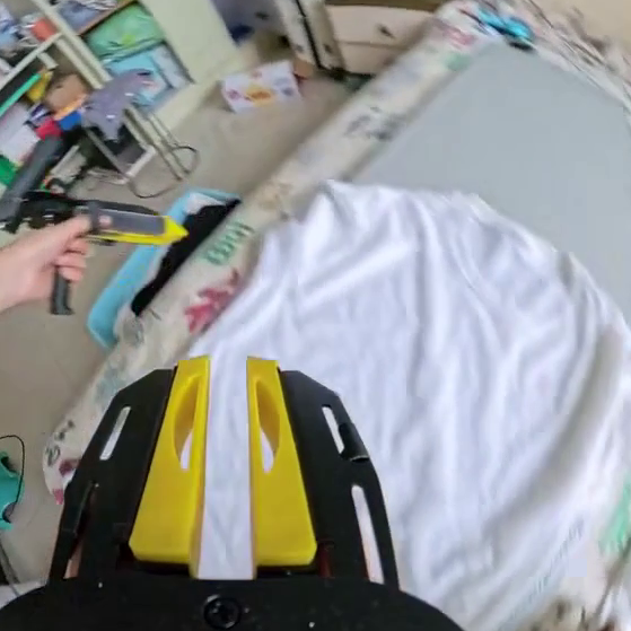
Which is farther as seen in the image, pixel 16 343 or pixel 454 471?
pixel 16 343

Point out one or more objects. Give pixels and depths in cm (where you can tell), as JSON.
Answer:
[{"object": "basket", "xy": [136, 281]}, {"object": "shirt", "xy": [452, 360], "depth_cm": 29.2}]

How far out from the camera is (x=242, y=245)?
16.69 inches

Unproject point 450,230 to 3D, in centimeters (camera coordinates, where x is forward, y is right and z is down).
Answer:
(37.4, 16.6, -10.3)

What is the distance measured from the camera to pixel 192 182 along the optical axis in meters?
1.273

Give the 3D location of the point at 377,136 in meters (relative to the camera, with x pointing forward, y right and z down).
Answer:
(0.508, 0.119, -0.301)

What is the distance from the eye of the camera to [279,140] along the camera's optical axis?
127.9cm

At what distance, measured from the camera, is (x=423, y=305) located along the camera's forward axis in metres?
0.324

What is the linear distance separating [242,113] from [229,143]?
27.2 cm

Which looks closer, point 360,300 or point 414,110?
point 360,300

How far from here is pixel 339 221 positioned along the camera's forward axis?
401 mm

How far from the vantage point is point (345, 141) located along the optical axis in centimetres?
52.0

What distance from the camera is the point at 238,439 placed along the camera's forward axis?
0.934 ft

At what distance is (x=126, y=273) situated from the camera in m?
0.701

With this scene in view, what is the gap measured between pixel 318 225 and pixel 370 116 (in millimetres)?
314

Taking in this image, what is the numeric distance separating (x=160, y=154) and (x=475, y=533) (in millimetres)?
1831

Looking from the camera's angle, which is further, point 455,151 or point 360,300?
point 455,151

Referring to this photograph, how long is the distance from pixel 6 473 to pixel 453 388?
4.793ft
